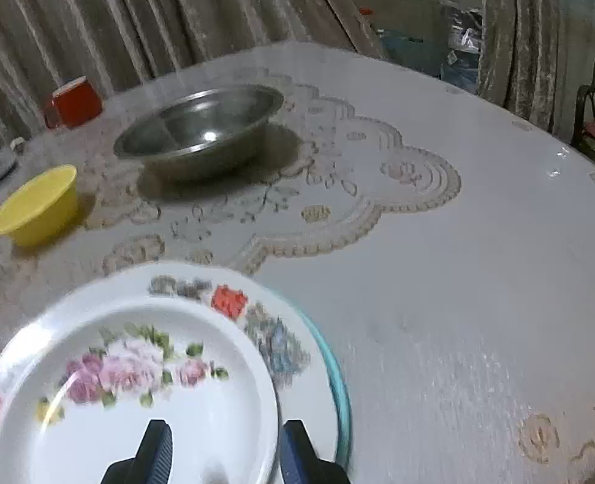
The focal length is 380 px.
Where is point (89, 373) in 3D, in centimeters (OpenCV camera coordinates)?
(-11.5, 7.0, 17.5)

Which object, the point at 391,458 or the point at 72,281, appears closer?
the point at 391,458

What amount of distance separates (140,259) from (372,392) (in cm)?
19.8

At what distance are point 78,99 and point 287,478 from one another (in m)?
0.753

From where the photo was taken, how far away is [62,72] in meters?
1.378

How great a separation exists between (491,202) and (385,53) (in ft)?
5.681

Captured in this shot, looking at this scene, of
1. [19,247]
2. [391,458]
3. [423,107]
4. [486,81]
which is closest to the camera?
[391,458]

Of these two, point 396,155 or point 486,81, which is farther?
point 486,81

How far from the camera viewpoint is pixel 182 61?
5.391ft

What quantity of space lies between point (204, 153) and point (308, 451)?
26.3 centimetres

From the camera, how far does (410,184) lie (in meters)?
0.300

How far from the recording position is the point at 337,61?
62.1 centimetres

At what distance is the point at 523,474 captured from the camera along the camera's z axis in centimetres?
12.7

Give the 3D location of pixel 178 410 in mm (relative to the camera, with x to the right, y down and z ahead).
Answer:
(-56, 79, 159)

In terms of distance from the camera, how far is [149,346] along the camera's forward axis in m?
0.182

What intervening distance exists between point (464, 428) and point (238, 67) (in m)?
0.717

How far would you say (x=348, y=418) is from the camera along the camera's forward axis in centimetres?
15.9

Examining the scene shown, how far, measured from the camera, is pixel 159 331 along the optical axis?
0.184m

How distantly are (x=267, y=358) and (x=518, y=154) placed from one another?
0.334 m

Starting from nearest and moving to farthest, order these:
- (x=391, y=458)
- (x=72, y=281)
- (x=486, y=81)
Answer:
(x=391, y=458) → (x=72, y=281) → (x=486, y=81)

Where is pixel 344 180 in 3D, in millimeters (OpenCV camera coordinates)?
(40, -53, 314)

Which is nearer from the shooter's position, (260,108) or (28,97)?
(260,108)

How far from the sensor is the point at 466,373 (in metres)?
0.173
